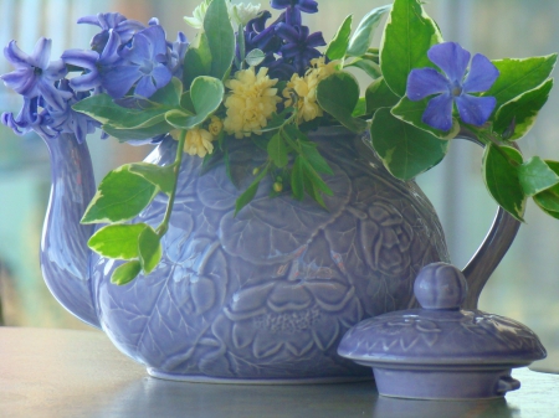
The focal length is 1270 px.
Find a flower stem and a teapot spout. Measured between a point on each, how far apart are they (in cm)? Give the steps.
Flower stem: pixel (173, 194), depth ≈ 58.9 cm
Teapot spout: pixel (68, 228), depth ≈ 66.7 cm
Gap across the image ≈ 6.4 cm
Depth gap = 66.7 - 58.9 = 7.8 cm
Distance = √(gap across the image² + depth gap²) = √(6.4² + 7.8²) = 10.1 cm
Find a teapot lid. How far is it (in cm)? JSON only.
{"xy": [440, 330], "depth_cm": 56.4}
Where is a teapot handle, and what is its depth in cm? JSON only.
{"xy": [487, 247], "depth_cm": 65.4}
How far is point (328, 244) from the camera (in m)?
0.606
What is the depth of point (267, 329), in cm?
60.3
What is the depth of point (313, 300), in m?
0.602
